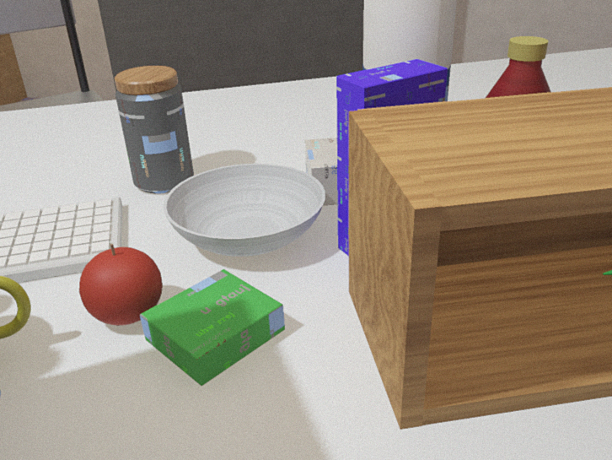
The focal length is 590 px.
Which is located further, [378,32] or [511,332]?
[378,32]

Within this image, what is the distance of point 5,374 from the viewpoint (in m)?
0.45

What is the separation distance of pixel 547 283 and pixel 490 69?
0.71 metres

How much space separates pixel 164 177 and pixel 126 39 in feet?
4.12

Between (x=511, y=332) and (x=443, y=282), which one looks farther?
(x=443, y=282)

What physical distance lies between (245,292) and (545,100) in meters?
0.28

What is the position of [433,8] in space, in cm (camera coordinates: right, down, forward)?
(11.5, -20.0, 52.9)

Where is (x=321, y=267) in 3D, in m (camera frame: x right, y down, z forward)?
(0.015, 0.035, 0.560)

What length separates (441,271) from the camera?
0.52 m

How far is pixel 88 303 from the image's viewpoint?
18.37 inches

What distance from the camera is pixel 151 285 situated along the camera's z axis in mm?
476

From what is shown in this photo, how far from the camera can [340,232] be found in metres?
0.57

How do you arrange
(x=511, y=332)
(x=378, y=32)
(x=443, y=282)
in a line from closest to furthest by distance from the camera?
(x=511, y=332) → (x=443, y=282) → (x=378, y=32)

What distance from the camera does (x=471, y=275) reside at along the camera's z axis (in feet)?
1.69

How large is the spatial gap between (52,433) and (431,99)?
0.40m

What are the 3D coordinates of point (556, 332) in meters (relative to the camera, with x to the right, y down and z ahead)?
(0.190, 0.078, 0.446)

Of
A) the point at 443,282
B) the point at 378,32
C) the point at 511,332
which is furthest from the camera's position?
the point at 378,32

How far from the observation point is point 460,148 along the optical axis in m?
0.37

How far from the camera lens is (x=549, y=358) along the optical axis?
42.3cm

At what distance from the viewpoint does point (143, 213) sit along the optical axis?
66.4 cm

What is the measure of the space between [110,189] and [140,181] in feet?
0.17

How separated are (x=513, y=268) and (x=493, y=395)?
158mm

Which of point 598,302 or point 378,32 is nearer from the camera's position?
point 598,302
